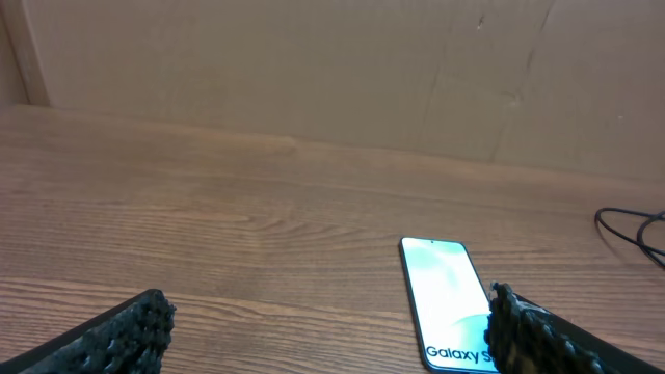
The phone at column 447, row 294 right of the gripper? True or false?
true
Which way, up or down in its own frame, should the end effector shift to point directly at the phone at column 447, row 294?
down
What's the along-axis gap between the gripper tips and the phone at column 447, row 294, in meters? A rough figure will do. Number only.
0.17
